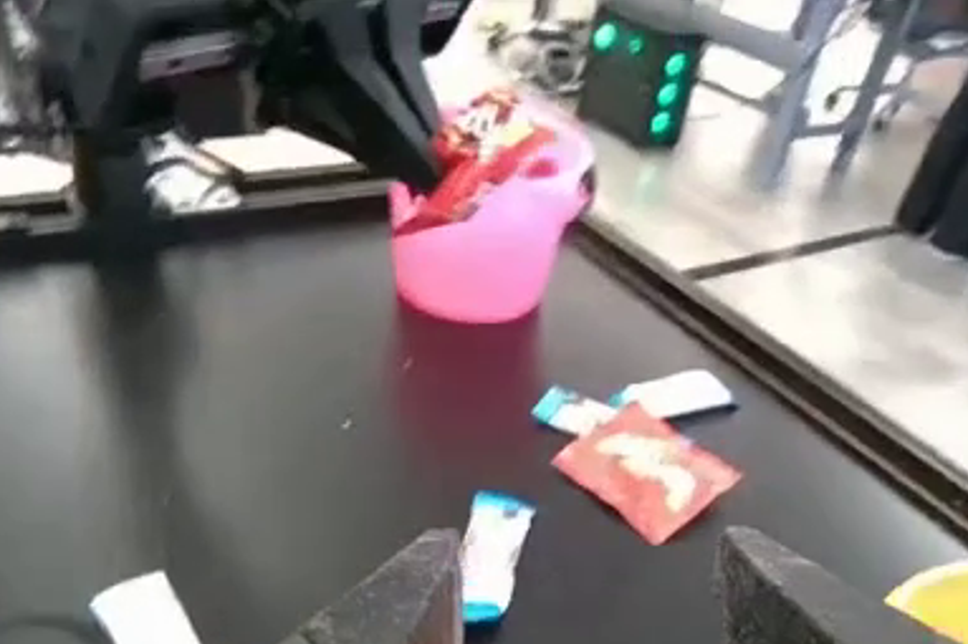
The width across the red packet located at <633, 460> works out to 8.1 cm.
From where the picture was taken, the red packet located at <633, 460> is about 48.6 cm away.
